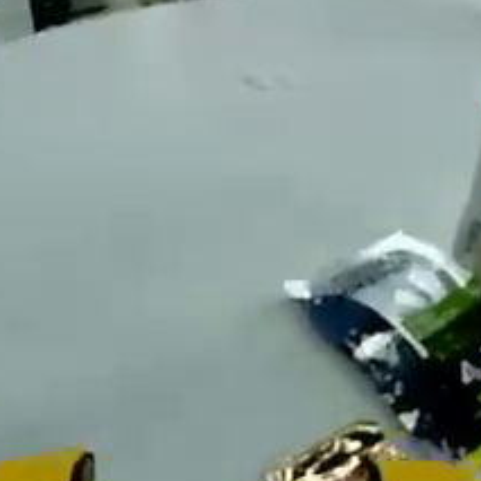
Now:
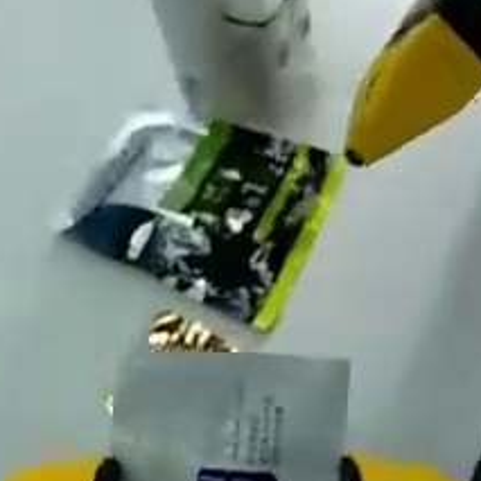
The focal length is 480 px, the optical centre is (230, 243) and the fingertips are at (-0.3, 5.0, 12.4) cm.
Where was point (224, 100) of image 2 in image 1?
out of view
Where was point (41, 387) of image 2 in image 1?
[196, 427]
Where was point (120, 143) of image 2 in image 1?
[378, 253]
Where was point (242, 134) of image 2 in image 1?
out of view
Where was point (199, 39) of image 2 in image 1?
out of view
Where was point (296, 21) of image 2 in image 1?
out of view
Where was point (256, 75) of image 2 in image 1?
out of view
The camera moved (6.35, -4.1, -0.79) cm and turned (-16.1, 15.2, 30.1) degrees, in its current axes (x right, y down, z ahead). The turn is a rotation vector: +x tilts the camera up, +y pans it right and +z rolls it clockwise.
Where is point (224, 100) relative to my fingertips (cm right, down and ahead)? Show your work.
In image 1: out of view, so can't triangulate
Estimated depth ≈ 29.4 cm
Right of the camera ≈ -0.3 cm
Down from the camera ≈ -9.1 cm
Offset = (right, down, depth) − fingertips = (-0.3, -9.1, 29.4) − (-0.3, 5.0, 12.4) = (0.0, -14.1, 17.0) cm
Between the fingers? no
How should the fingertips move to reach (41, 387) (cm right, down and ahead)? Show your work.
In image 1: (196, 427)
Lens distortion: too large to triangulate
Estimated depth ≈ 25.0 cm
Right of the camera ≈ -10.7 cm
Down from the camera ≈ 8.2 cm
Offset = (right, down, depth) − fingertips = (-10.7, 8.2, 25.0) − (-0.3, 5.0, 12.4) = (-10.4, 3.2, 12.6) cm
Between the fingers? no
